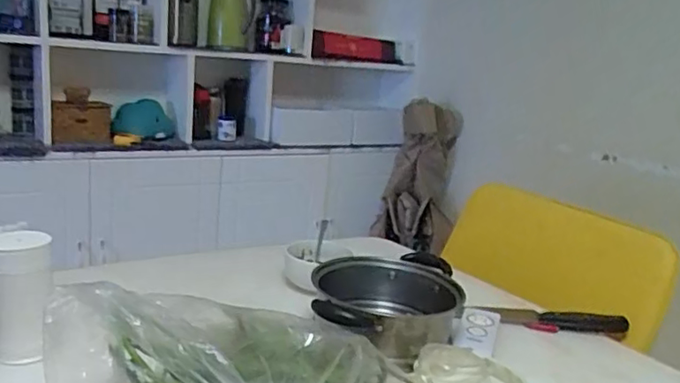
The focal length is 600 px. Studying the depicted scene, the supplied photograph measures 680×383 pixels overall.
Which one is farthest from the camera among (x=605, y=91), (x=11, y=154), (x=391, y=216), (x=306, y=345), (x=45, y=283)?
(x=391, y=216)

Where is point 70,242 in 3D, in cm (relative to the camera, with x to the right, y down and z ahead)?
(-72.6, 13.8, 157.3)

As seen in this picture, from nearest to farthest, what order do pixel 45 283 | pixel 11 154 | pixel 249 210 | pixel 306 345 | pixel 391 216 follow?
pixel 306 345
pixel 45 283
pixel 11 154
pixel 249 210
pixel 391 216

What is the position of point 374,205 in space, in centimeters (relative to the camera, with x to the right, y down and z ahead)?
(11.7, 5.0, 209.8)

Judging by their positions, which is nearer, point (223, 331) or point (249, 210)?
point (223, 331)

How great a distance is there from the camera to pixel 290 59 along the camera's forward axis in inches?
74.15

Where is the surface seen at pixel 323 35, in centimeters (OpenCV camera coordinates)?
(-5.3, -48.3, 188.3)

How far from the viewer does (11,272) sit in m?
0.612

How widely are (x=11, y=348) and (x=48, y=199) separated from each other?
975 millimetres

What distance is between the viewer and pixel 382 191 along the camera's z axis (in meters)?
2.084

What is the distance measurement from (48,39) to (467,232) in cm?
111.2

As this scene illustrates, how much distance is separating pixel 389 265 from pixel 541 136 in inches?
46.41

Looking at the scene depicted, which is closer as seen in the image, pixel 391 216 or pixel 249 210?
pixel 249 210

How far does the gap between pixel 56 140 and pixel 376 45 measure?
3.457 feet

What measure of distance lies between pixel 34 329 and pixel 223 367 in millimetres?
315

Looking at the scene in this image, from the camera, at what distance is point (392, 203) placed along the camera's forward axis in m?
2.098

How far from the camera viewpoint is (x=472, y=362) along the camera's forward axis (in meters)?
0.651

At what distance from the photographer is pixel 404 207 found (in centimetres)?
209.2

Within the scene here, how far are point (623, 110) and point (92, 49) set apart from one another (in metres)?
1.383

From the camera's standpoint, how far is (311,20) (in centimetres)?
191.7

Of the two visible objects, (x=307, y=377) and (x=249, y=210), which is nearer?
(x=307, y=377)

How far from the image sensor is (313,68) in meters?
1.924

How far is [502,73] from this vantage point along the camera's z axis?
194.3cm
